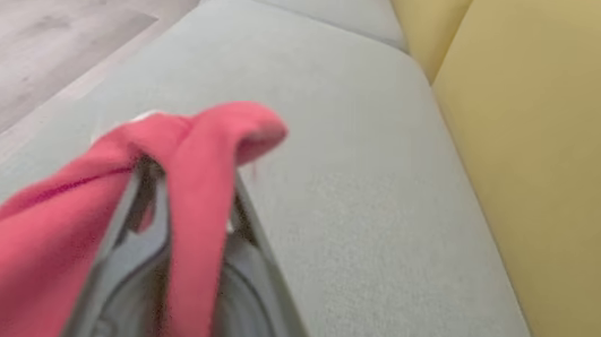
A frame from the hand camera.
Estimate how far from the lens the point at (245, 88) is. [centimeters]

78.9

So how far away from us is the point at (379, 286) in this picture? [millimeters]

532

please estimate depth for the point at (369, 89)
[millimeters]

992

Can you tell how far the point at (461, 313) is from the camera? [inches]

22.0

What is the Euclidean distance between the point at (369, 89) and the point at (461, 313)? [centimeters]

50.9

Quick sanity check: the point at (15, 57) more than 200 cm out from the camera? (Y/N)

N

